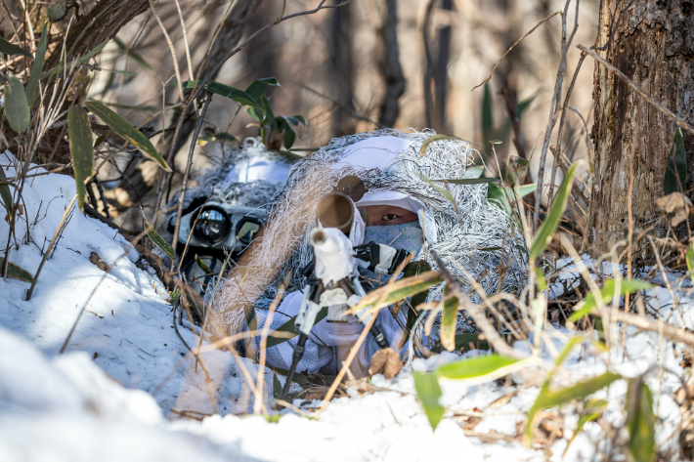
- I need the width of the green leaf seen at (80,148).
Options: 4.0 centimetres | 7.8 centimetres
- 4.0 centimetres
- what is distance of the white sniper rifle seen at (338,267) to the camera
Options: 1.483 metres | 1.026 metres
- 1.026 metres
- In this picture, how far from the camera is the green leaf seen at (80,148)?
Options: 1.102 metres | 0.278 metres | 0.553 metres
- 1.102 metres
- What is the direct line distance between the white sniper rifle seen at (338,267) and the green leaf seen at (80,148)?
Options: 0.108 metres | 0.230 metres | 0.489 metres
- 0.489 metres
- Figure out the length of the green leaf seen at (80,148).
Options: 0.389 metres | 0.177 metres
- 0.177 metres
